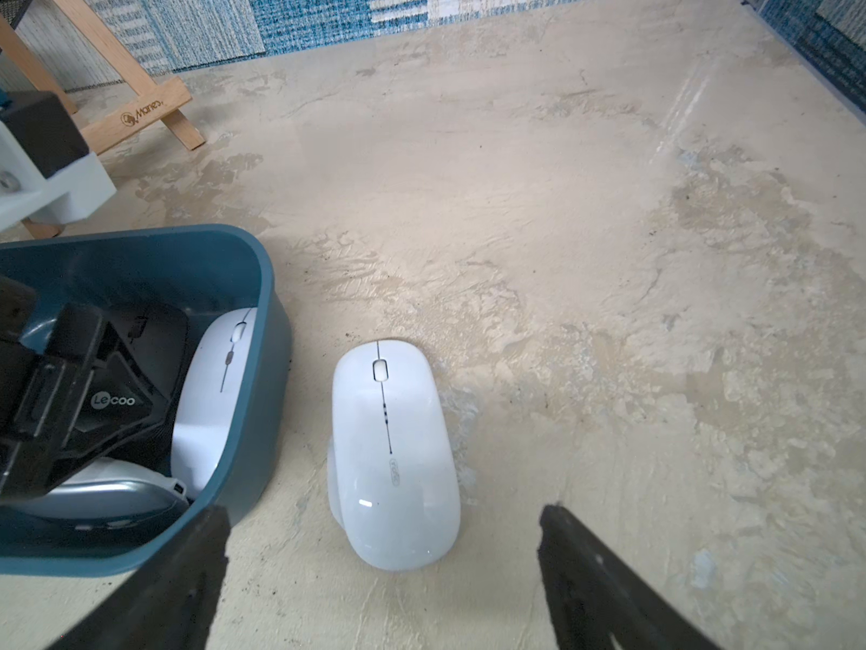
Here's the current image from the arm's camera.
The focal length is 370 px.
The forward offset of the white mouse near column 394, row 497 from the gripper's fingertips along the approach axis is 5.3 centimeters.
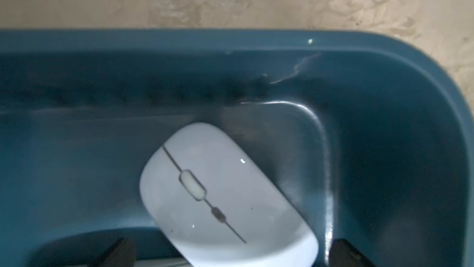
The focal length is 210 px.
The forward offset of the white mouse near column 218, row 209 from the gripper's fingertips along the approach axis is 1.3 centimeters.
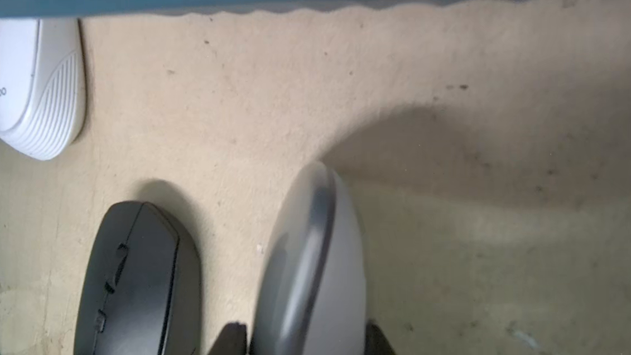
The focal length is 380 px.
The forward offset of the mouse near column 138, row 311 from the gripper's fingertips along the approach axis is 3.7 centimeters.
